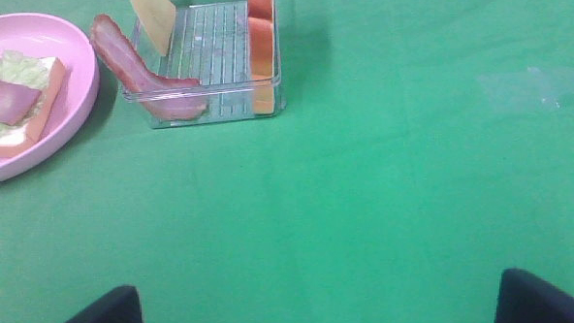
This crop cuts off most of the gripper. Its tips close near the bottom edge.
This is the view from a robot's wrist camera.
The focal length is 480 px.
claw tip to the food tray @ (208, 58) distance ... 40.4cm
